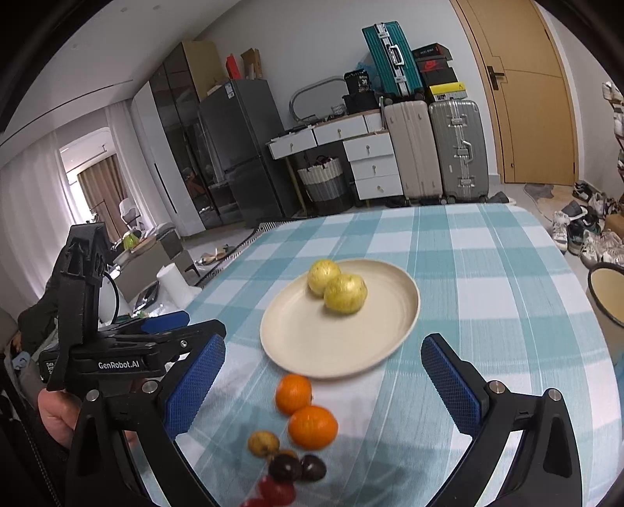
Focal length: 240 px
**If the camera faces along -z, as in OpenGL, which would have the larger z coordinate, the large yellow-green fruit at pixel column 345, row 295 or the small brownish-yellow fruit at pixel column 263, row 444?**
The small brownish-yellow fruit.

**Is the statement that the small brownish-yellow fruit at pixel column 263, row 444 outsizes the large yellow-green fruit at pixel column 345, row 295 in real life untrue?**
Yes.

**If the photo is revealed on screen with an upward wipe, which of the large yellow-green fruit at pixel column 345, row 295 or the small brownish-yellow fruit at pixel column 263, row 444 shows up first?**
The small brownish-yellow fruit.

